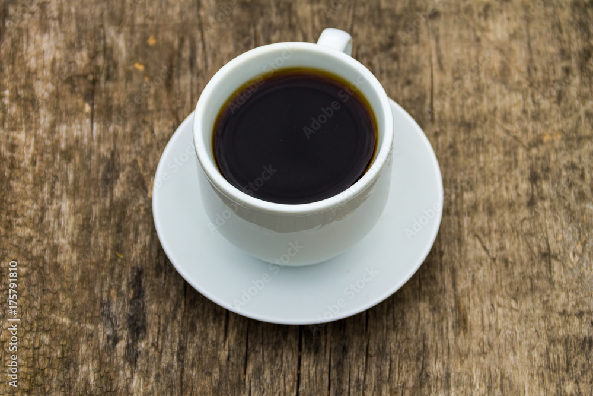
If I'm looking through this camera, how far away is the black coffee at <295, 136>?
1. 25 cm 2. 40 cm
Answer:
2.
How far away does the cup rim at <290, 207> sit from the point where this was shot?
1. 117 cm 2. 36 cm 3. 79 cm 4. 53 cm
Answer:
2.
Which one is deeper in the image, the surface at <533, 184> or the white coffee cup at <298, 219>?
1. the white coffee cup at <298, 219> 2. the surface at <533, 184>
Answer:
2.
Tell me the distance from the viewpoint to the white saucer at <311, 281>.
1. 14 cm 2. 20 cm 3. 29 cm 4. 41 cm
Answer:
4.
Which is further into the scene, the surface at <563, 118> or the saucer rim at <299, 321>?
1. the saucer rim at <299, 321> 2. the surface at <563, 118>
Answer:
2.
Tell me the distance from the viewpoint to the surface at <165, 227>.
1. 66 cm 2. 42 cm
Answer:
2.
